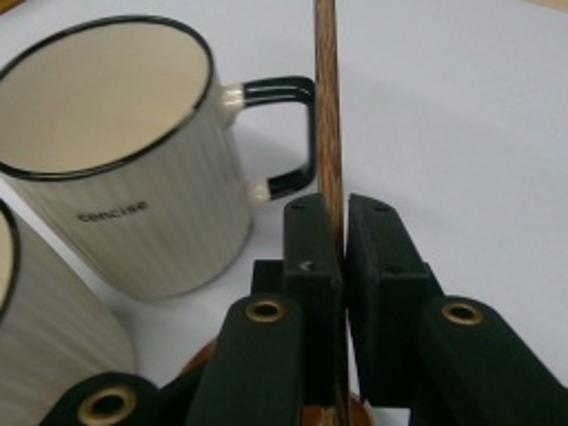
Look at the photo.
- Grasp planning: width of the striped cream mug at pixel (x=107, y=112)? Reply in plain English.
- I'd estimate 11.3 centimeters.
- How far is the striped cream mug at pixel (x=107, y=112) from me, looking through this camera? Reply in plain English.
- Looks like 22.6 centimeters.
